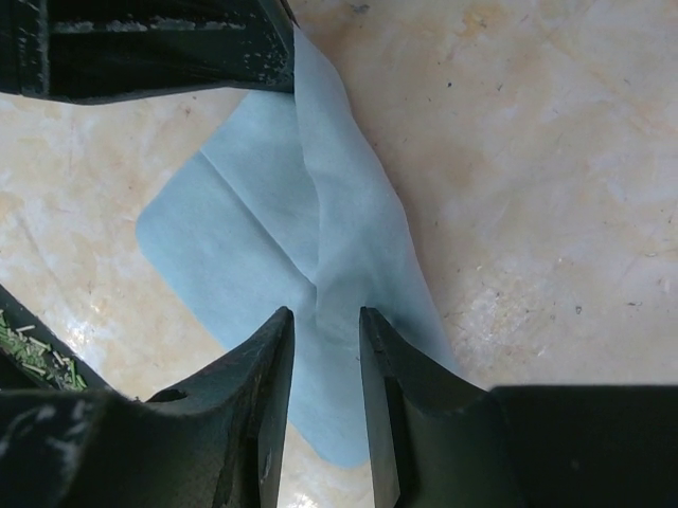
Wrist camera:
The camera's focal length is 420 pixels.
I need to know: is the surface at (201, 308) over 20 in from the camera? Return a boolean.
False
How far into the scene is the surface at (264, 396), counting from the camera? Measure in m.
0.084 m.
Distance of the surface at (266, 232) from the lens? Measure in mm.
161 mm.
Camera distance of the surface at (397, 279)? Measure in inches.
5.6 in.
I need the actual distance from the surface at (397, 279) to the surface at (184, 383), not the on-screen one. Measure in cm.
8.2 cm.
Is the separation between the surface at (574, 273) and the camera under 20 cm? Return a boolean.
True
